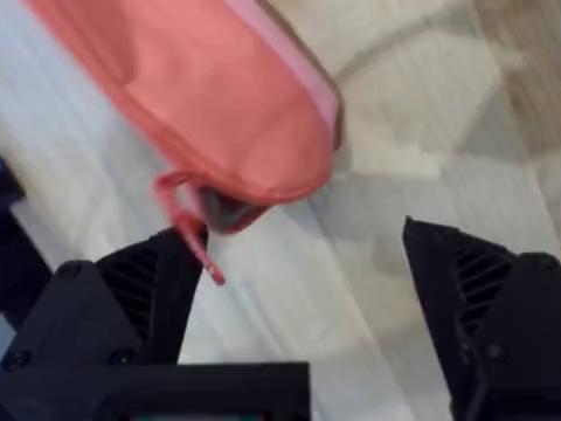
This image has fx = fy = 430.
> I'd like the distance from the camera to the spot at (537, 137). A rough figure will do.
0.21 metres
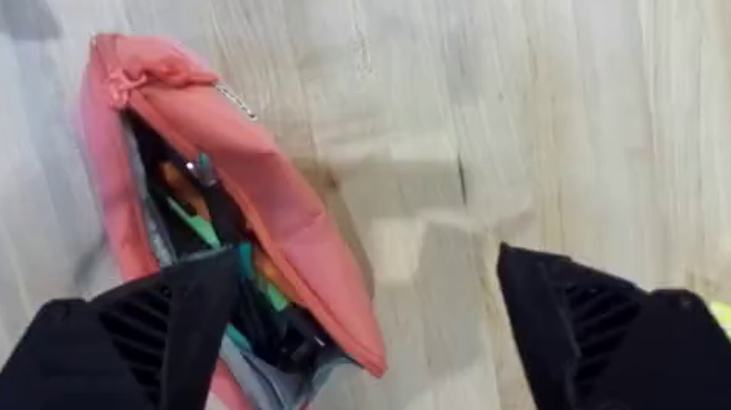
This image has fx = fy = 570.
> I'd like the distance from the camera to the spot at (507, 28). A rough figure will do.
0.37 metres
